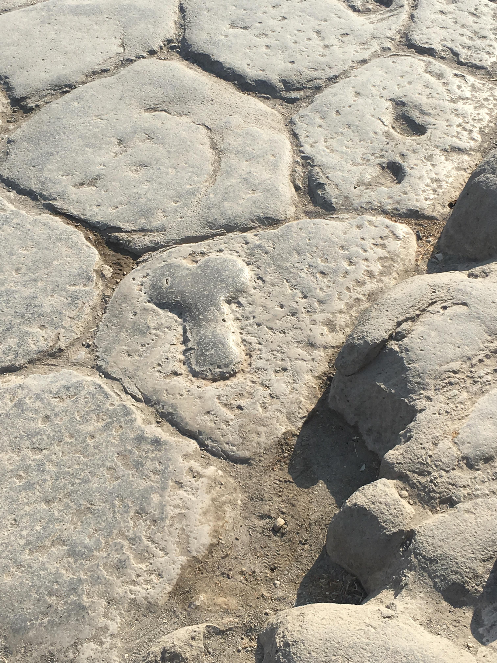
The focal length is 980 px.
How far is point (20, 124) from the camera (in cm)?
230.2
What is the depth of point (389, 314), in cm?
171.0
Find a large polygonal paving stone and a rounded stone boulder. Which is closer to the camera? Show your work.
Large polygonal paving stone: pixel (247, 325), depth: about 185.5 cm
Rounded stone boulder: pixel (370, 532), depth: about 151.3 cm
Compare the depths: 151.3 < 185.5
Closer: rounded stone boulder
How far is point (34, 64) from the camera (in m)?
2.456
